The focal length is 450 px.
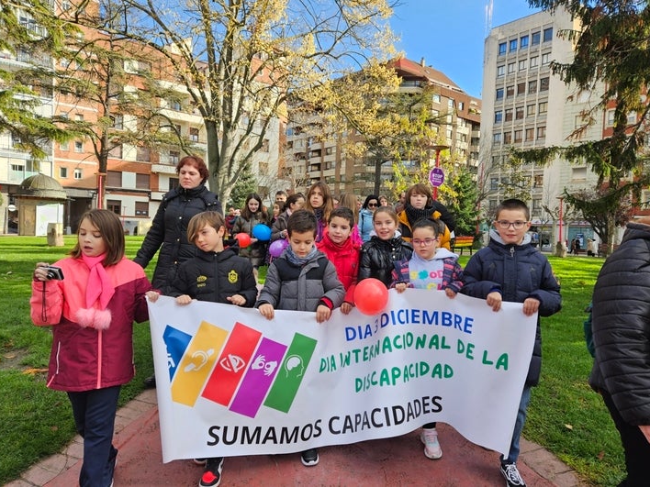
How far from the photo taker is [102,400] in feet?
8.12

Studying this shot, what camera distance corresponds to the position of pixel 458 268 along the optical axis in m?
3.34

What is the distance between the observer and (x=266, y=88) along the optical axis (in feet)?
36.0

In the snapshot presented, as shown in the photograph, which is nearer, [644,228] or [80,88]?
[644,228]

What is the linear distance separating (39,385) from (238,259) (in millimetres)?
2359

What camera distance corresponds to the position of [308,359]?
116 inches

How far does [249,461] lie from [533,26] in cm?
6757

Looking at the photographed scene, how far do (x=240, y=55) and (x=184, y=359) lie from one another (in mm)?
9506

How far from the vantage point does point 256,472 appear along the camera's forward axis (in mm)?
2838

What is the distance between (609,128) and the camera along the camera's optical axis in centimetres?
4624

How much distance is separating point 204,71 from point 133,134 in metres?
15.2

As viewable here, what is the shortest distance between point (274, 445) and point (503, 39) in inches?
2742

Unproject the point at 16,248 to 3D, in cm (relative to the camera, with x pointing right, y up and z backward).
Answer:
(-1184, -18, -1712)

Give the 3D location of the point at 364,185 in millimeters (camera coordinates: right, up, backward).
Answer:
(4978, 7378, -57146)

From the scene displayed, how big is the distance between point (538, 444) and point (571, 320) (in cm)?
443

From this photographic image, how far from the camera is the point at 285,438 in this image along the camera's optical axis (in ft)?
9.50

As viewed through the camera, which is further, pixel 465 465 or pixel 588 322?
pixel 465 465

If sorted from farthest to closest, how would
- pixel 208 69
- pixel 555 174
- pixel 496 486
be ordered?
1. pixel 555 174
2. pixel 208 69
3. pixel 496 486

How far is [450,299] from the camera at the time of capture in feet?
9.91

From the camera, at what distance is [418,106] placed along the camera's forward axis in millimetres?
30182

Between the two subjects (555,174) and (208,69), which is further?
(555,174)

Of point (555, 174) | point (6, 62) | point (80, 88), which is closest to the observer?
point (80, 88)

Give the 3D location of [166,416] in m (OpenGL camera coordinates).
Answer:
(-0.95, -1.04, -2.68)
